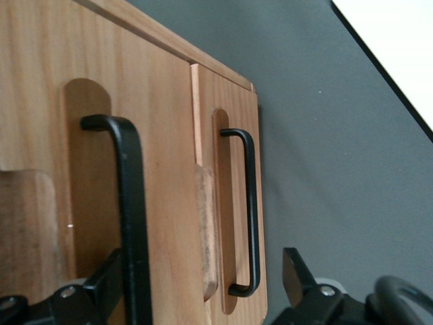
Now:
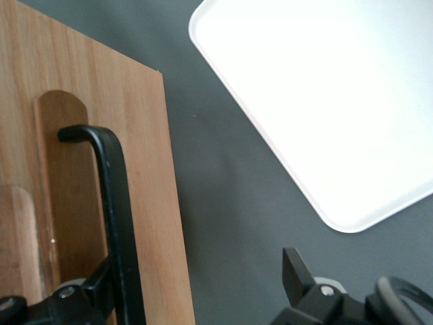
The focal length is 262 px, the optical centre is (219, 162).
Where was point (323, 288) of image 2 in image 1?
on the gripper
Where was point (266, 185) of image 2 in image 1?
[420, 180]
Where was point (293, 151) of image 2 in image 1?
out of view
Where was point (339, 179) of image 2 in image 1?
out of view
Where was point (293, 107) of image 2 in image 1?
out of view
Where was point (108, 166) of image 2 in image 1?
moved
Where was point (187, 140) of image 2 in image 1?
[310, 119]
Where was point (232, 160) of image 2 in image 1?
[372, 146]
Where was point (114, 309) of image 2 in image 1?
on the gripper
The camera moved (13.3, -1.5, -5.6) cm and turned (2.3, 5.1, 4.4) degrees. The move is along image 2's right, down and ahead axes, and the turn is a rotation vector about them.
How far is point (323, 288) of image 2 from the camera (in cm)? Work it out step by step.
Match in image 1: it moves with the camera, so can't triangulate
Depth ≈ 9.6 cm
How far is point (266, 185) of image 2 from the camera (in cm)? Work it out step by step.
Match in image 1: (420, 180)
Lens distortion: small
With the camera's turn undone = (420, 180) rotated by (-2.3, -5.1, -4.4) degrees = (387, 175)
Shift in x = 387 − 266 = 121 px
Pixels from centre = 387 − 219 = 168 px
Depth = (focal length × move right − pixels from centre × move ahead) ÷ shift = (262 × 13.3 − 168 × (-5.6)) ÷ 121 = (3484.6 − (-940.8)) ÷ 121 = 4425.4 ÷ 121 = 36.6 cm
